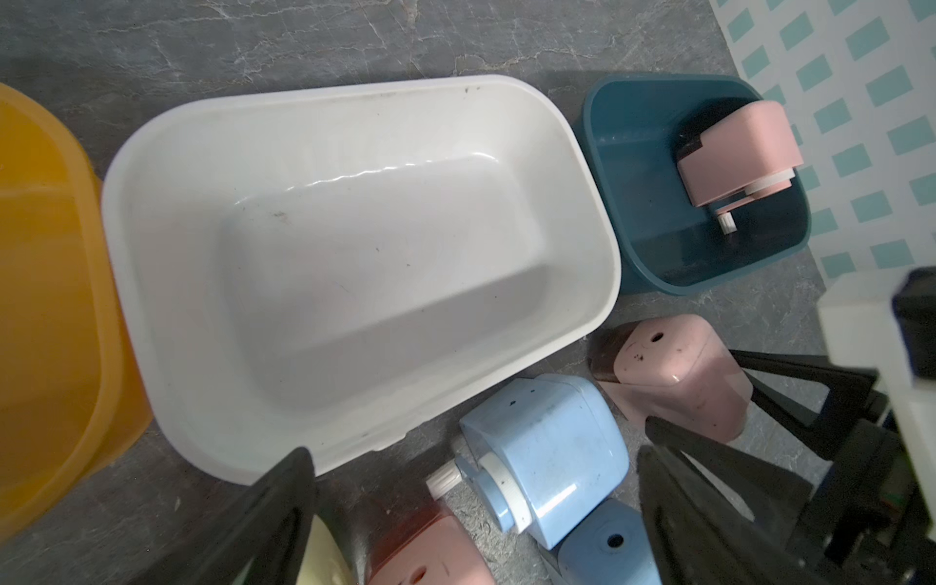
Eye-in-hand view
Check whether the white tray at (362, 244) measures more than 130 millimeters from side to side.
Yes
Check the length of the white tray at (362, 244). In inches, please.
Maybe 9.6 inches.
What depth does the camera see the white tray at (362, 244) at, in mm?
Roughly 220 millimeters.
